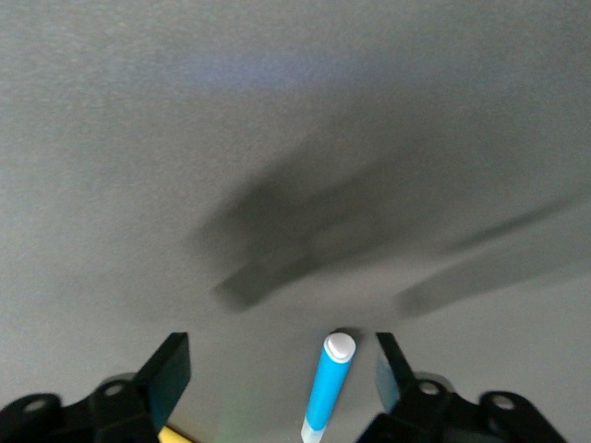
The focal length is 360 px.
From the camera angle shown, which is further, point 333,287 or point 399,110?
point 333,287

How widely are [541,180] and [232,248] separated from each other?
10.8cm

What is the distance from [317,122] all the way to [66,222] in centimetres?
10.1

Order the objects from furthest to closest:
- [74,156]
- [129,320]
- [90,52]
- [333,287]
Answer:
[129,320], [333,287], [74,156], [90,52]

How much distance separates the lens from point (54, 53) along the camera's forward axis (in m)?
0.092

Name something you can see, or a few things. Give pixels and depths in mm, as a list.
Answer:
- marker [328, 387]: 181 mm

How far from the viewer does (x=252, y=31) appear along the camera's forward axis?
8.7 cm

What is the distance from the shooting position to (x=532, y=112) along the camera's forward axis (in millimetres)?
97

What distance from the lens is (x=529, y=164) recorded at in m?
0.108

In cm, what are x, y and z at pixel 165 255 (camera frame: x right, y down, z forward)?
(-5.3, 1.3, 14.2)

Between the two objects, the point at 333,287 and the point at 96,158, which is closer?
the point at 96,158

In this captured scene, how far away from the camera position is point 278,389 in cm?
21.5

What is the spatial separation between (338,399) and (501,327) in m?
0.108

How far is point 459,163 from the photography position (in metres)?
0.109

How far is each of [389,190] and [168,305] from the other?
0.113m

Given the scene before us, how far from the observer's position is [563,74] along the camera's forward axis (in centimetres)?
9.0

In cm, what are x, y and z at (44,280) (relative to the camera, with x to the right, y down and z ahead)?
(-11.1, 2.5, 15.5)

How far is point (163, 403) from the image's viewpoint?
0.126m
